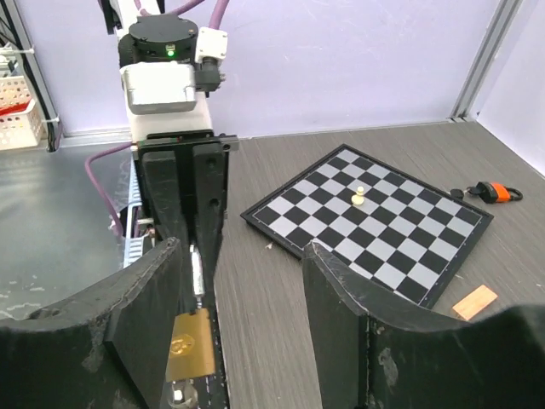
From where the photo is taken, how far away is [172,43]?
0.27 m

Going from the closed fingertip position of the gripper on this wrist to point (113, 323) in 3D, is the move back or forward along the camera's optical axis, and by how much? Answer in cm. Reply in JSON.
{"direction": "back", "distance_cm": 7.8}

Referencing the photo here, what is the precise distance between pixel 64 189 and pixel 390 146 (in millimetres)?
686

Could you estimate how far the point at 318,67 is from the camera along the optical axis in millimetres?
849

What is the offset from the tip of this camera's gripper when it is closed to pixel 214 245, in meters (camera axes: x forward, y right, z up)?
(0.124, -0.031, -0.014)

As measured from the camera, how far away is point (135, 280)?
3.73 inches

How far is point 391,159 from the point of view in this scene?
805 millimetres

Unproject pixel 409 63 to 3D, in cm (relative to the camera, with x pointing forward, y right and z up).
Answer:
(89.7, 32.4, 33.6)

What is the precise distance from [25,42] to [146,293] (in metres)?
0.77

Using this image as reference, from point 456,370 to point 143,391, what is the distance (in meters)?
0.08

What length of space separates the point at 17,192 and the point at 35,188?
3.1cm

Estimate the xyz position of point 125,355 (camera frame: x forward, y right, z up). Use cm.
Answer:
(7.9, -3.3, -3.4)

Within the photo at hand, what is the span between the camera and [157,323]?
106mm

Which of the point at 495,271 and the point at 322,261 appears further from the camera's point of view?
the point at 495,271

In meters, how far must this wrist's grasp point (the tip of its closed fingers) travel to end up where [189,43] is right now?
0.20

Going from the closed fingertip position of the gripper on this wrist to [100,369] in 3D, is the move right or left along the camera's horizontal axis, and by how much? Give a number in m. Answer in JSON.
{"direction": "left", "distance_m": 0.019}

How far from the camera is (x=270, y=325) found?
499 millimetres

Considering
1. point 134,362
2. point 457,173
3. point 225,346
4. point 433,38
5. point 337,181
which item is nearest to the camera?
point 134,362

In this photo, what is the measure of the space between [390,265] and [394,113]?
21.83 inches

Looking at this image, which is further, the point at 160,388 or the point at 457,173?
the point at 457,173

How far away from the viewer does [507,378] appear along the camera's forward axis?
38 mm

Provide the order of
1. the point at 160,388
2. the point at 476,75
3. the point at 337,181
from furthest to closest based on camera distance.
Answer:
the point at 476,75
the point at 337,181
the point at 160,388

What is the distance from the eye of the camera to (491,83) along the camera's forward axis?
36.48 inches

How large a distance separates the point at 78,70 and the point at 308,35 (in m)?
0.48

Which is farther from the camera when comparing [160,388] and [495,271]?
[495,271]

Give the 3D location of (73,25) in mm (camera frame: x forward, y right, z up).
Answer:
(661, -372, 335)

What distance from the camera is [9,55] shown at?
105.6 centimetres
